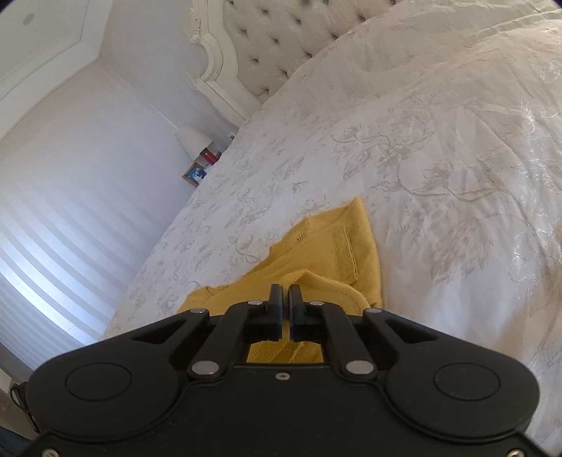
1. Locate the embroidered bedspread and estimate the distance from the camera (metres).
(439,158), 0.240 m
